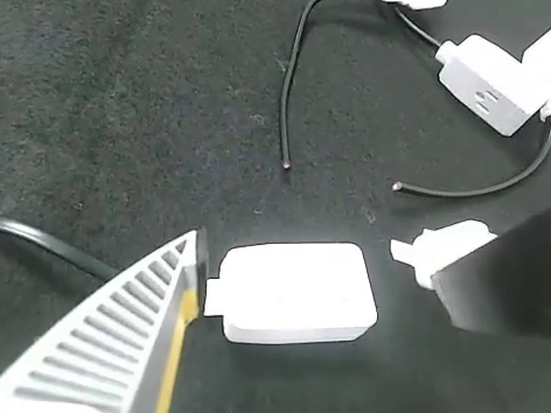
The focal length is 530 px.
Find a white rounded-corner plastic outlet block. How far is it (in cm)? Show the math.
Position in the image: (278, 293)
Edges: (288, 244), (291, 342)
Apparent span = √((291 − 288)² + (342 − 244)²) = 98 px
Actual span ≈ 3.3 cm
Depth = focal length × actual span ÷ apparent span = 530 × 3.3 ÷ 98 = 17.8 cm
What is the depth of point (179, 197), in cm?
20.4
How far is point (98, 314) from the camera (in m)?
0.10
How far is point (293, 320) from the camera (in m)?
0.17
